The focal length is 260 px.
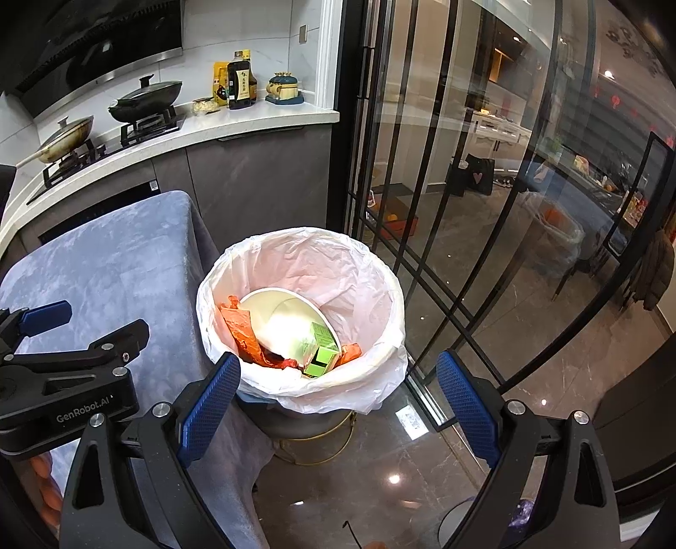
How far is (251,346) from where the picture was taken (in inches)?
11.96

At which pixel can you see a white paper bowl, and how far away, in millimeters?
(282, 313), 388 millimeters

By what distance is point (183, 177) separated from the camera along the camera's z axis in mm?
689

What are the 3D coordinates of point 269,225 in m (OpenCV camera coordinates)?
(-0.279, -0.234, 0.998)

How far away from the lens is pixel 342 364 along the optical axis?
0.297m

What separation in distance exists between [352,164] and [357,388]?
917mm

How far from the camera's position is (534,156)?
32.8 centimetres

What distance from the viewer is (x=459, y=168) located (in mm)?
497

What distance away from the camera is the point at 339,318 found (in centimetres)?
46.8

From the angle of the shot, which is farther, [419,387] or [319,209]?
[319,209]

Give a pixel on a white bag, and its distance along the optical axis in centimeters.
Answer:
[305, 257], 42.1 centimeters

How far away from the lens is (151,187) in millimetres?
650

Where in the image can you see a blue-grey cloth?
(105, 261)

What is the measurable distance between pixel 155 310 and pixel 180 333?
0.057 m

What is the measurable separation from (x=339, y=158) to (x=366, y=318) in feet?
2.445

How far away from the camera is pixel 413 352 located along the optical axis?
91.0cm

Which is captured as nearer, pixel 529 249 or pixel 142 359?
pixel 142 359

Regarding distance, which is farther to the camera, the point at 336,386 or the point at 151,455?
the point at 336,386

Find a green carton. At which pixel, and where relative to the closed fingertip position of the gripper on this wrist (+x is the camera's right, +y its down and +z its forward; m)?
(320, 348), offset (-0.024, 0.039, 0.171)

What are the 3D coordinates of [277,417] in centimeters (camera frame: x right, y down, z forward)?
(-11.3, 24.4, 42.6)

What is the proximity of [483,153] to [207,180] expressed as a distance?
799 mm
